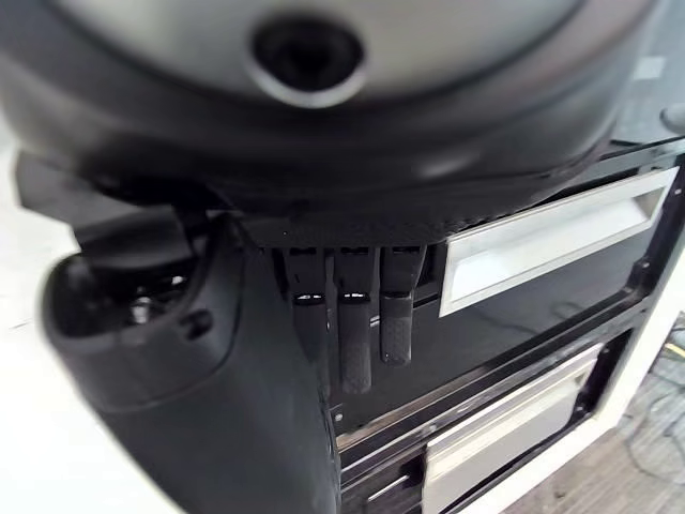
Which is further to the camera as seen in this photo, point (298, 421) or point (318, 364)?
point (318, 364)

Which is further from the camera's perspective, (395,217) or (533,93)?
(395,217)

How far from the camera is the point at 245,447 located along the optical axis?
0.062 metres

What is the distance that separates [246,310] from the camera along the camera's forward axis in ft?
0.198

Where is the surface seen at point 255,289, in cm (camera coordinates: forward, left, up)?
(6.3, 1.7, -0.4)

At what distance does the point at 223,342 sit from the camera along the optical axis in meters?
0.054

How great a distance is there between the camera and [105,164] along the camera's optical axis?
53 mm

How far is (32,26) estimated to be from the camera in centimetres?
3.8

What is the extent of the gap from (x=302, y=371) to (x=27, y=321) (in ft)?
0.373

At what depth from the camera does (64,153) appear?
0.051 m

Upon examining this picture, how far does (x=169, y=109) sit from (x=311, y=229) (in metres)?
0.036

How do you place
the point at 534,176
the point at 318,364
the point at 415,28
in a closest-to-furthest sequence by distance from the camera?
the point at 415,28 → the point at 534,176 → the point at 318,364

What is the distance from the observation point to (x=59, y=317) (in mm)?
50

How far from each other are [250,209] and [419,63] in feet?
0.122

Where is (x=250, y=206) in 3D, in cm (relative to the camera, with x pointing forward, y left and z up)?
(6.1, 1.7, 1.2)

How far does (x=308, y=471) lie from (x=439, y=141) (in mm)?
79

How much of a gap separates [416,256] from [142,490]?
0.673ft

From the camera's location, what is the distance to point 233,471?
0.204ft

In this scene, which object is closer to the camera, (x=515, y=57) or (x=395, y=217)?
(x=515, y=57)

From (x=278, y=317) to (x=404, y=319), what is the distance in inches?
3.63

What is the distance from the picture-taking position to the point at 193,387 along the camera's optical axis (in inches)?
2.06

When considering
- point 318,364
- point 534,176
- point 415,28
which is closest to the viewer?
point 415,28

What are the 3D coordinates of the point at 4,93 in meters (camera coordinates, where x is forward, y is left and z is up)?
(0.046, 0.049, 0.025)
